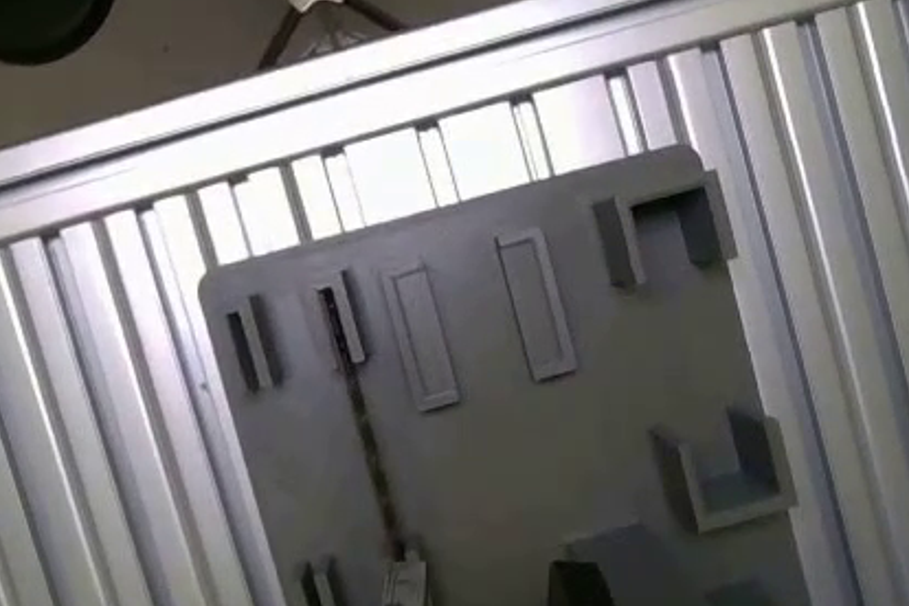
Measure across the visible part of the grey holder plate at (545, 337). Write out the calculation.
Actual size ≈ 20.4 cm
Edge pixels: (267, 527), (757, 395)
Size in the image = √((757 - 267)² + (527 - 395)²) = 507 px
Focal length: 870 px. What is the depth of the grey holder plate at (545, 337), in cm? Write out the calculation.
Distance from the camera = focal length × actual size / size in the image = 870 × 20.4 / 507 = 35.0 cm
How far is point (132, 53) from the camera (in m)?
1.143
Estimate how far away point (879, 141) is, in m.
0.351
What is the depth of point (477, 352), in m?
0.346
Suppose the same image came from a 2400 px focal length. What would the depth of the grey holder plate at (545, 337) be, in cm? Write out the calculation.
Distance from the camera = focal length × actual size / size in the image = 2400 × 20.4 / 507 = 96.6 cm
